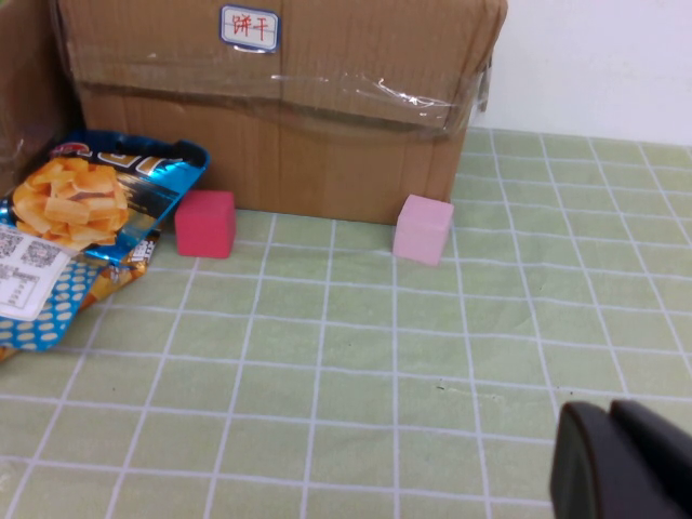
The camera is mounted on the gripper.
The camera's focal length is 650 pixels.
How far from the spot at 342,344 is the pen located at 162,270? No pen visible
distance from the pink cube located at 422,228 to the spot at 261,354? ~166mm
